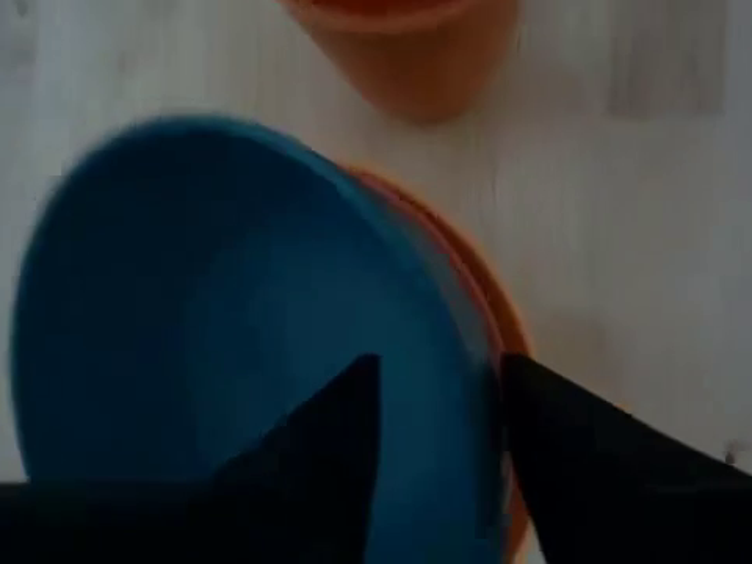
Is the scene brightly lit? No, the scene is quite dark.
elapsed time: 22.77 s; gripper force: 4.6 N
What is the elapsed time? The elapsed time is 22.77 s.
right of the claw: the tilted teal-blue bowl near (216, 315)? no
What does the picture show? A dark, blurry view from above of a blue bowl-like container at the gripper's jaws, with orange items on a pale wood-look surface.
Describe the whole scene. A large blue bowl-like container sits between dark gripper jaws at the bottom of the view, with reddish and orange rims visible behind it. An orange cup-like container is partly visible at the top. Everything is on a pale wood-look surface, and the image is dim and blurry.
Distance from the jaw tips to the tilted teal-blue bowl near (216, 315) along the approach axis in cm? approximately 5.2 cm
